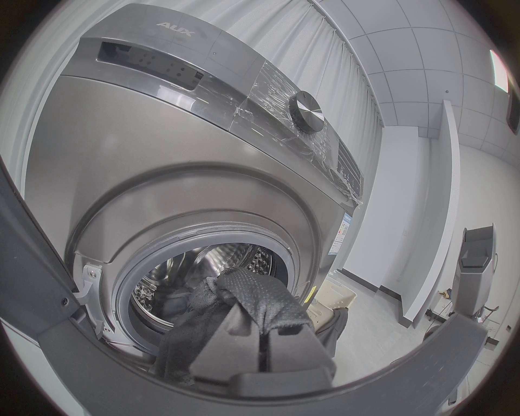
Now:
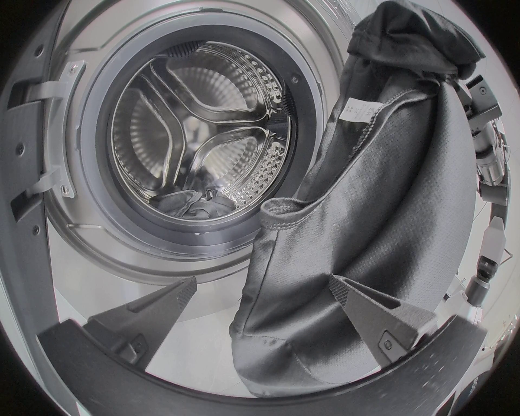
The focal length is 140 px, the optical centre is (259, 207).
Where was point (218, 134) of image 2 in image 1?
hidden
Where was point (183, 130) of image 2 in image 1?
hidden
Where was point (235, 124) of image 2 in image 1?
hidden
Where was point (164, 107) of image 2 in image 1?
hidden
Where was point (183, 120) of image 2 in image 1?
hidden
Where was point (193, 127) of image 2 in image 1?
hidden
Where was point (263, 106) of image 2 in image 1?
hidden
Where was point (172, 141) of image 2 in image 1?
hidden
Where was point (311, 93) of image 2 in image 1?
[282, 259]
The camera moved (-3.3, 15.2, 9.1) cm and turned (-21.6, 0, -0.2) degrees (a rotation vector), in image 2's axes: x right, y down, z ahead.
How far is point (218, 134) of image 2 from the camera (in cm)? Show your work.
In image 1: hidden, so can't triangulate
Estimated depth ≈ 37.6 cm
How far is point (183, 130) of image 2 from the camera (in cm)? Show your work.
In image 1: hidden, so can't triangulate
Estimated depth ≈ 31.4 cm
